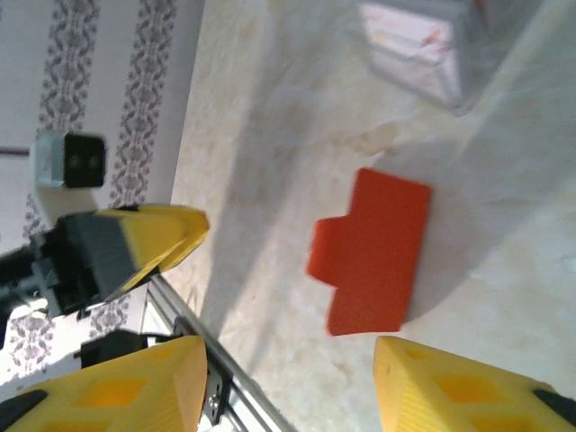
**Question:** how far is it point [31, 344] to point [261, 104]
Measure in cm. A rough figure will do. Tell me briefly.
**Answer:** distance from point [31, 344] to point [261, 104] is roughly 64 centimeters

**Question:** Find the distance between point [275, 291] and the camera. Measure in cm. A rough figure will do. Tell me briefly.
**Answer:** The z-distance from the camera to point [275, 291] is 38 centimeters.

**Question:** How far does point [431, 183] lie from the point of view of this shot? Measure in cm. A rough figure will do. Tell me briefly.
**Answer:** Point [431, 183] appears at a camera distance of 25 centimeters.

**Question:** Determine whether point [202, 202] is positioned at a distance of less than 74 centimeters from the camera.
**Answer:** yes

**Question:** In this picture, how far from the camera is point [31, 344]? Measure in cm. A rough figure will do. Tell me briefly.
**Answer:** The estimated depth of point [31, 344] from the camera is 68 centimeters.

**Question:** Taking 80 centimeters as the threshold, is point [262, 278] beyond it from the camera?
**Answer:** no

